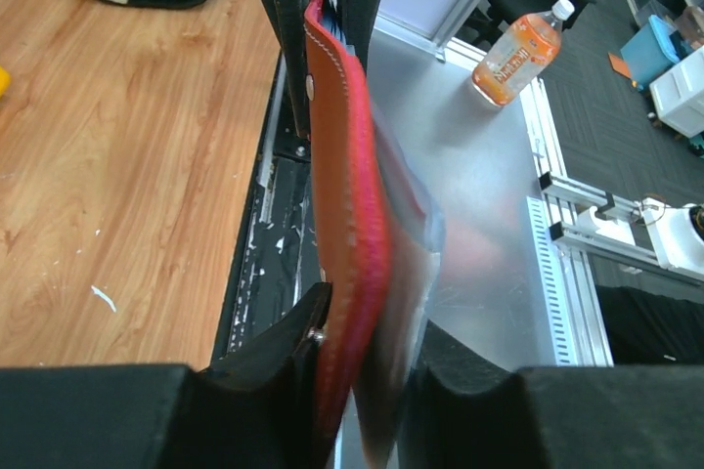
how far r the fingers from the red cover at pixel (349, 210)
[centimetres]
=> approximately 6.1 centimetres
